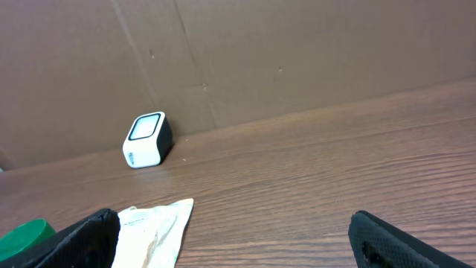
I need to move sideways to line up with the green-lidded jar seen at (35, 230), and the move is ten inches to the left.
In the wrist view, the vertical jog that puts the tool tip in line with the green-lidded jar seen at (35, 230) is seven inches down.
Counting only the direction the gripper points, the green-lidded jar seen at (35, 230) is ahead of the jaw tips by six inches.
